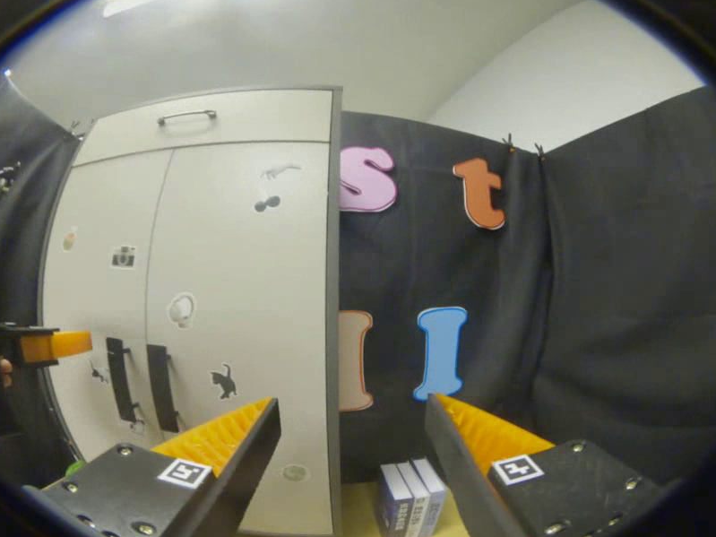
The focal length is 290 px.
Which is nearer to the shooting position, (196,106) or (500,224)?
(196,106)

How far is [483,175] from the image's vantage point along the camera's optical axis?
81.3 cm

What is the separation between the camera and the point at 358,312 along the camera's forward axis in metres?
0.692

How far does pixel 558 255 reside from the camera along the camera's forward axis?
2.546 ft

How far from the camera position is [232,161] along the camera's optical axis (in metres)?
0.361

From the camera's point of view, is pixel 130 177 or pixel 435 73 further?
pixel 435 73

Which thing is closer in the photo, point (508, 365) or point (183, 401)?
point (183, 401)

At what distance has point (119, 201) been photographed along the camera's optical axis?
0.320 m

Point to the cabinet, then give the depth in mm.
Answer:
(243, 310), 333 mm

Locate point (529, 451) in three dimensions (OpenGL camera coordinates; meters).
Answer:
(0.068, -0.079, -0.074)

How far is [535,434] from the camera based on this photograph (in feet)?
2.118

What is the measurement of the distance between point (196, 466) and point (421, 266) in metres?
0.706

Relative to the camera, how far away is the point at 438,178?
0.776m

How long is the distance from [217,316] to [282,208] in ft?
0.597

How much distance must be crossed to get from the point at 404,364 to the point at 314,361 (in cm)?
43.4

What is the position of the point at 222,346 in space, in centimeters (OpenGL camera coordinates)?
(-17.2, -11.1, -32.0)

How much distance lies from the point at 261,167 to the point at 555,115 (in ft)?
4.130

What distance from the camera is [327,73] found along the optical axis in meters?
1.475
